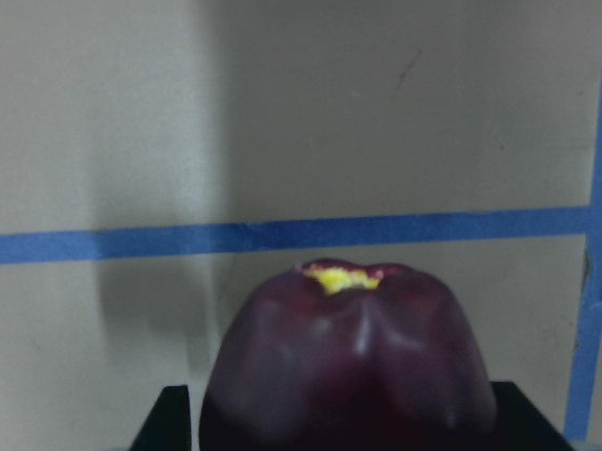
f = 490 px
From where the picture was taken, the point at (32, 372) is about 18.4 cm away.
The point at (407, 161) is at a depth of 17.4 cm.
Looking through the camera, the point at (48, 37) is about 15.8 cm away.
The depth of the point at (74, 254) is 17.4 cm.
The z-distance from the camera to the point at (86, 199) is 17.0 cm.
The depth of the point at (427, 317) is 16.9 cm.
